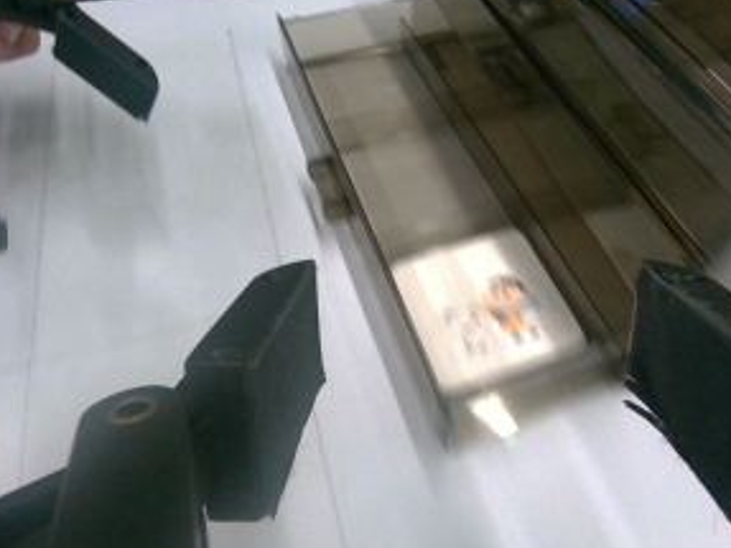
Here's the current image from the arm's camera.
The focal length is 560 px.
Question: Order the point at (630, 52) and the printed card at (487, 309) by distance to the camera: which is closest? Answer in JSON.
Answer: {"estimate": "point at (630, 52)"}

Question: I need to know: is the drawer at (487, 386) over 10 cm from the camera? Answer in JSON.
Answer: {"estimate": true}

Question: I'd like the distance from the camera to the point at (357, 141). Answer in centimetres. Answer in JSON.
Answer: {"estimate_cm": 26.5}

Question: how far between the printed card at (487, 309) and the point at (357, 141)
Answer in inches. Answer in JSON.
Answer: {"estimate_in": 4.2}

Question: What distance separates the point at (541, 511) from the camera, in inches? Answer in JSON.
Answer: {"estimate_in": 6.5}

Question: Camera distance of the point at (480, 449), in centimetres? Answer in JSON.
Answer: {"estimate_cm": 17.8}

